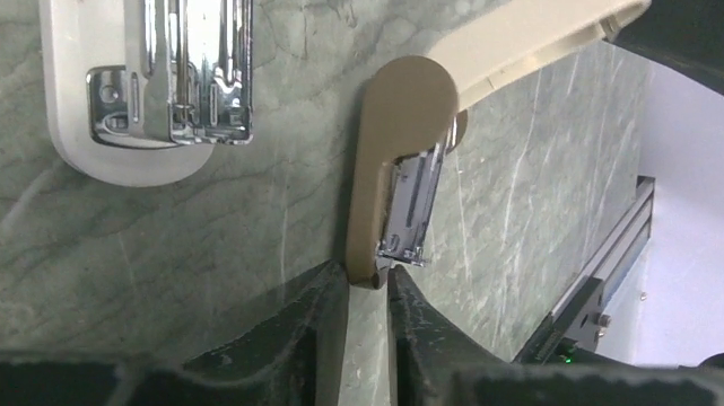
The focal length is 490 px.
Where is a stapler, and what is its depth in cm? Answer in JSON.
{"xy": [144, 0], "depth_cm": 7.4}
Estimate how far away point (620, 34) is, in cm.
16.5
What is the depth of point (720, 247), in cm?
49.7
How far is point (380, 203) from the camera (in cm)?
14.2
